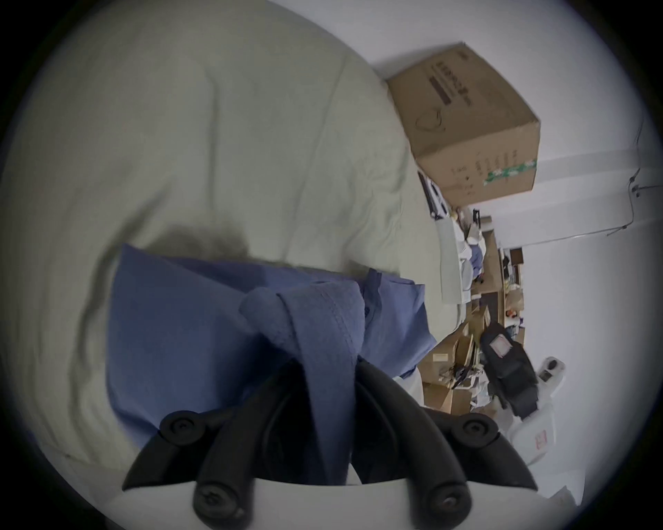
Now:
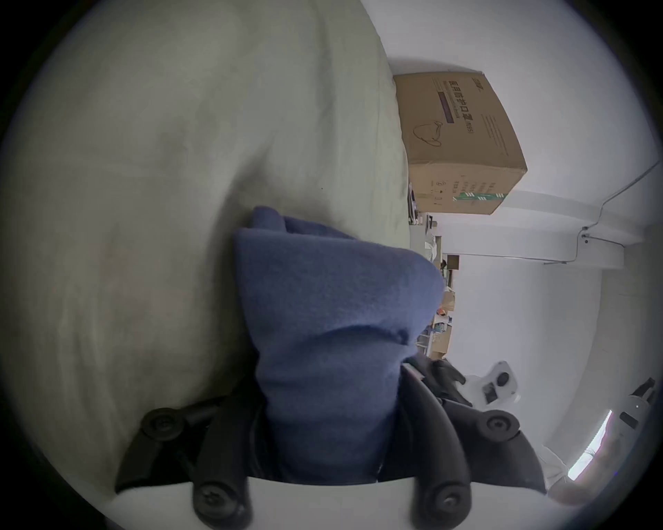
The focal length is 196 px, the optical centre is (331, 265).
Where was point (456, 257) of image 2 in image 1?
[518, 250]
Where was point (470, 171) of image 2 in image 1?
[483, 145]
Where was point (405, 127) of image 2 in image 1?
[407, 124]
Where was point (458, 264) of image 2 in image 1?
[522, 257]
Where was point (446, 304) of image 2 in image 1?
[515, 304]
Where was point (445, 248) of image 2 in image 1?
[504, 242]
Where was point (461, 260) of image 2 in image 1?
[524, 252]
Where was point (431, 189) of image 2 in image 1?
[456, 179]
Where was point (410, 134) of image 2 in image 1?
[413, 128]
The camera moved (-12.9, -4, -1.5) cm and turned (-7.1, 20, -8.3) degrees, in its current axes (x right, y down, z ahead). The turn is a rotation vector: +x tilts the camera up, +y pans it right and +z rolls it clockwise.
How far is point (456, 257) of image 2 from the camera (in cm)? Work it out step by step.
Same point in image 1: (518, 250)
Lens distortion: too large to triangulate
Estimated depth ≈ 257.3 cm
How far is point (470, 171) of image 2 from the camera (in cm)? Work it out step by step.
Same point in image 1: (483, 145)
Lens distortion: too large to triangulate
Estimated depth ≈ 55.4 cm
